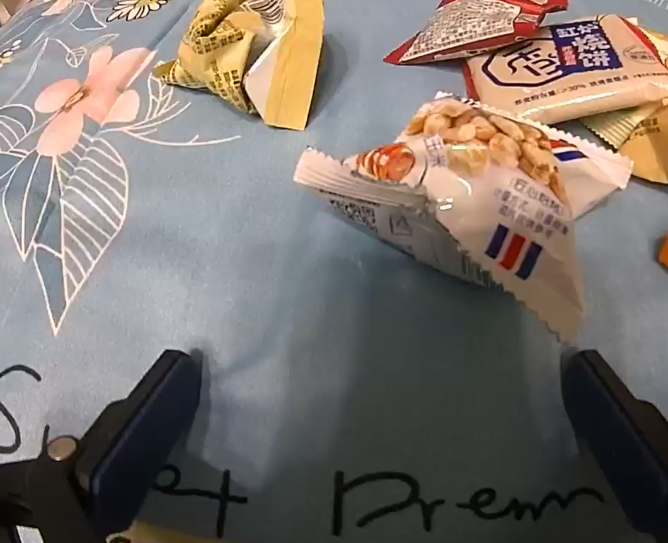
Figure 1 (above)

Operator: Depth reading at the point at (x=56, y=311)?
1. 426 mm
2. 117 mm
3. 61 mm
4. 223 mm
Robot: 2
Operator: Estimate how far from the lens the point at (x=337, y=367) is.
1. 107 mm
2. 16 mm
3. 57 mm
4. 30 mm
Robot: 1
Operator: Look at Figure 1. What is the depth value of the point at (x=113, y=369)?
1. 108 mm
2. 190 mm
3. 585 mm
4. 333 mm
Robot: 1
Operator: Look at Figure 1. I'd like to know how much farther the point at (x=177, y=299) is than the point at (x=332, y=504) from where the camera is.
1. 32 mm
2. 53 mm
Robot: 1
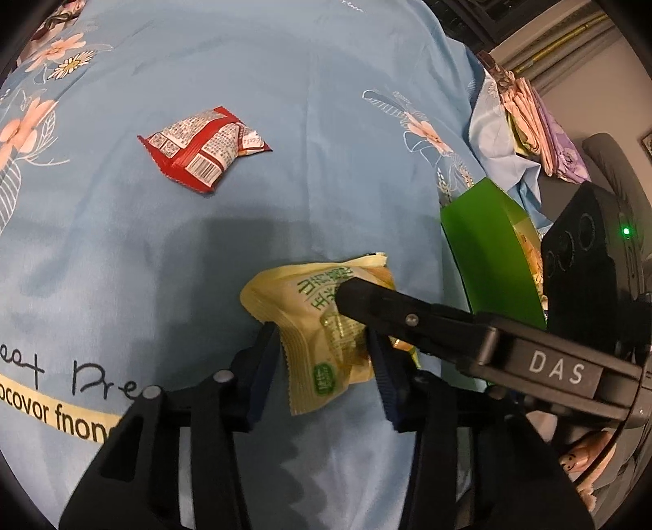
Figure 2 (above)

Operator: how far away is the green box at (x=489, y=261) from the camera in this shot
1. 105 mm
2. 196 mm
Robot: 2
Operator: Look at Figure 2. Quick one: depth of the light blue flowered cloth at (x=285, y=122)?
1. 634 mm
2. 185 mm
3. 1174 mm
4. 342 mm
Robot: 2
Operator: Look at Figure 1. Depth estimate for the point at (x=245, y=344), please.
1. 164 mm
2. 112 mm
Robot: 2
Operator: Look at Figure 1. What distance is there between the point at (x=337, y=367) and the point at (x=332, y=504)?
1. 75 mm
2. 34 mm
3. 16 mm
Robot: 2
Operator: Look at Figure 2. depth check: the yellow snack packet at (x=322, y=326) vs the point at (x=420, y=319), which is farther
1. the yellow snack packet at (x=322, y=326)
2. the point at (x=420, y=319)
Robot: 1
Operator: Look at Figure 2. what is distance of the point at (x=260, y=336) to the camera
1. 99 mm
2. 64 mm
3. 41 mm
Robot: 1
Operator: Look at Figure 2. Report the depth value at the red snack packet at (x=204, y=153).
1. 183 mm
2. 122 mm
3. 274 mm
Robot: 2
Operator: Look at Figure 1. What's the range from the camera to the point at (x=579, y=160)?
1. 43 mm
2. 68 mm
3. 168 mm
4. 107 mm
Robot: 4
